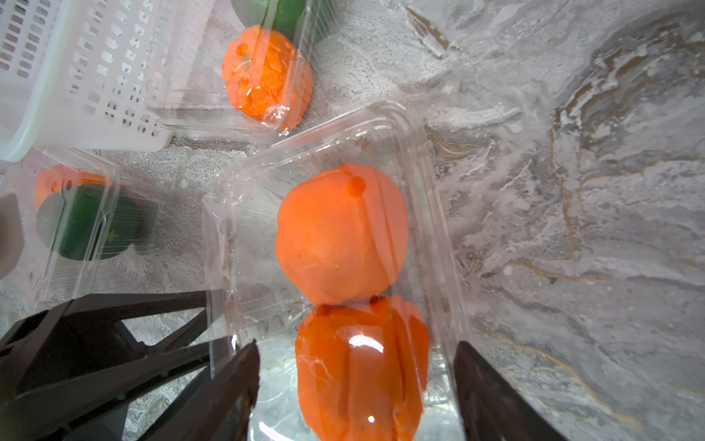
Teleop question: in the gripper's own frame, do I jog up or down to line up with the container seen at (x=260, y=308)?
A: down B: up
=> A
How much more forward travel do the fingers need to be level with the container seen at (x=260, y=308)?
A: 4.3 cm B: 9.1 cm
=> B
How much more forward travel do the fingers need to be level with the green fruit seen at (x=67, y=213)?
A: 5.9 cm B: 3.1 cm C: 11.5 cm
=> C
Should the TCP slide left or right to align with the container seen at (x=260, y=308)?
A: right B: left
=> B
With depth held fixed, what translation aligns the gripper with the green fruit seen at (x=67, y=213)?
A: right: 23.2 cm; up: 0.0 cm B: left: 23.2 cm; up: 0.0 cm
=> B
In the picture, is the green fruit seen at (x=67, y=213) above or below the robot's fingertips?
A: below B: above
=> B
